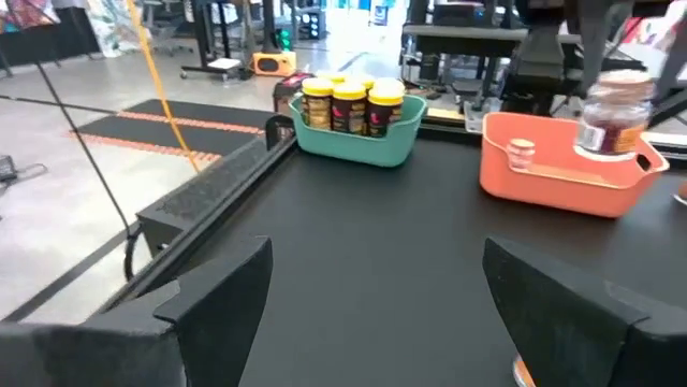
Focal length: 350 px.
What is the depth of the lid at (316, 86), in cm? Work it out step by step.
Real size ≈ 4.9 cm
Edges: (302, 86), (333, 86)
Apparent size = 333 - 302 = 31 px
Depth = focal length · real size / apparent size = 350 · 4.9 / 31 = 55.3 cm
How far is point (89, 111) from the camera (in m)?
3.12
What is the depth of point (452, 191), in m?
0.49
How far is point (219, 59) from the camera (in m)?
4.09
